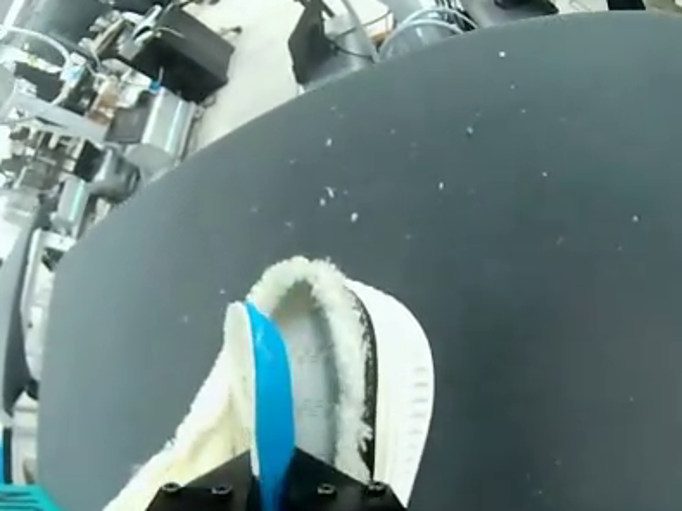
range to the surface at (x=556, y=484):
4.0 inches
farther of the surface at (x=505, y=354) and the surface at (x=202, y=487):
the surface at (x=505, y=354)
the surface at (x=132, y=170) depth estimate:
76.2 inches
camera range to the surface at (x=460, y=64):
7.6 inches
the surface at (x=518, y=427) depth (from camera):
4.7 inches
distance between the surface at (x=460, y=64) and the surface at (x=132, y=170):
87.7 inches
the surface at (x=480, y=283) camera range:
5.9 inches
